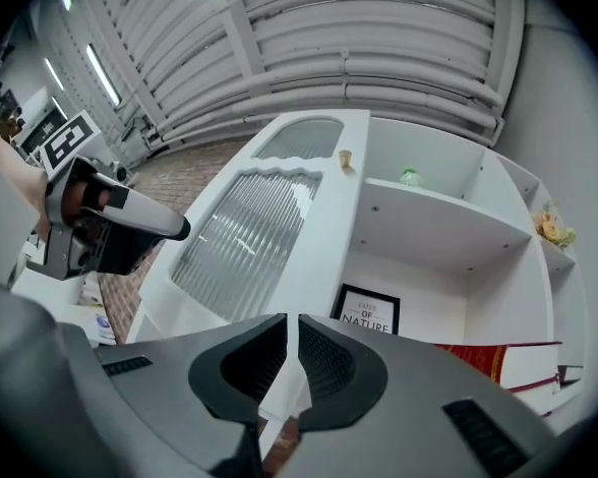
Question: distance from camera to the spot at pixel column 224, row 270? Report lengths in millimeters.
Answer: It's roughly 191 mm from the lens.

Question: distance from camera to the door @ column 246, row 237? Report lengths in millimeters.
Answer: It's roughly 211 mm from the lens.

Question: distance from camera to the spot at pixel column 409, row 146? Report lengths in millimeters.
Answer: It's roughly 374 mm from the lens.

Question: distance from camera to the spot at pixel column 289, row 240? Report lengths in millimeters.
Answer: It's roughly 191 mm from the lens.

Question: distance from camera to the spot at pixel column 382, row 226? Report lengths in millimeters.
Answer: It's roughly 296 mm from the lens.

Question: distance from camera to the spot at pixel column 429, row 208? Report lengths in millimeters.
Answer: It's roughly 214 mm from the lens.

